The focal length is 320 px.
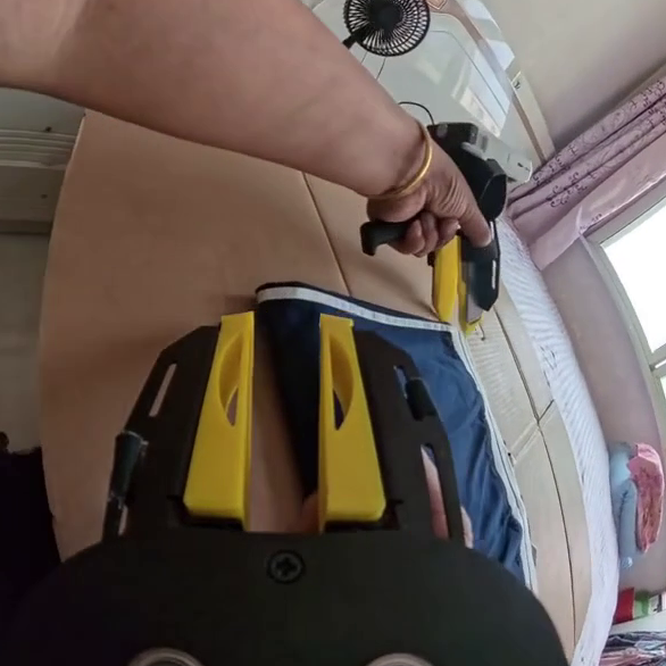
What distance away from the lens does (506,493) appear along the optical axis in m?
0.493

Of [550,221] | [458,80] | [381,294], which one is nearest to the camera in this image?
[381,294]

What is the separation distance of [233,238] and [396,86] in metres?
1.519

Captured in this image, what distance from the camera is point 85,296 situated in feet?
0.748

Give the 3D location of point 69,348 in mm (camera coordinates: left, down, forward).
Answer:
(212, 15, 201)

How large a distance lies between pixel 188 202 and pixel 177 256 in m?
0.094

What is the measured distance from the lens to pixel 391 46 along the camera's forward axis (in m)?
0.809

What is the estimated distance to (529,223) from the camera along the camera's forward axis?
275.4 centimetres

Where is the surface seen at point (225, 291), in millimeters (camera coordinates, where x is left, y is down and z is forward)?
(123, -48, 350)

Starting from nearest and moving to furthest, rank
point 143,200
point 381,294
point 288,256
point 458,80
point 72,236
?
point 72,236
point 143,200
point 288,256
point 381,294
point 458,80

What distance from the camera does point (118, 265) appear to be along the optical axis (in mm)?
267

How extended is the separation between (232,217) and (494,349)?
82.3cm

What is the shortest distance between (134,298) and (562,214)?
3.494 m

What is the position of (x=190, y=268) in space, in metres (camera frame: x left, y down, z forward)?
(0.161, -0.073, 0.333)

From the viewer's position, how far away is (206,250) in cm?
35.7

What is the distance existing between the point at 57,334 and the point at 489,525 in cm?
60.9

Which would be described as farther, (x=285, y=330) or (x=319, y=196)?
(x=319, y=196)

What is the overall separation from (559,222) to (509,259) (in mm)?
1344

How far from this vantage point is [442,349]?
62.0cm

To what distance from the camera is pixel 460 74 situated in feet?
4.634

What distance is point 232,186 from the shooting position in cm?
43.4

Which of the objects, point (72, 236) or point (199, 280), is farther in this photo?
point (199, 280)

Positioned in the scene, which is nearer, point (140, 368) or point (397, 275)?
point (140, 368)
